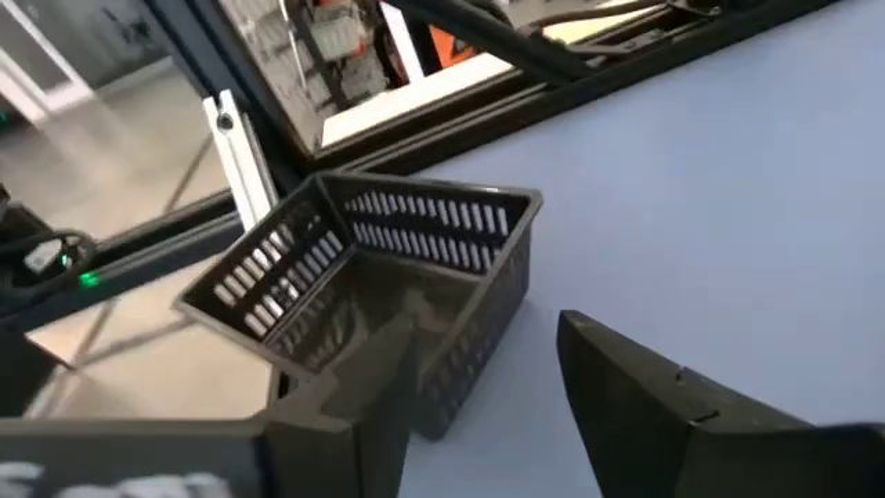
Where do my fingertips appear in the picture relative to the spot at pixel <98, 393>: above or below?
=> above
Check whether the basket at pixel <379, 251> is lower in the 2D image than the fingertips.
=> no
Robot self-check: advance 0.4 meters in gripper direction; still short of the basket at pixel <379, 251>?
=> no
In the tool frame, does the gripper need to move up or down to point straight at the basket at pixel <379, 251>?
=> down
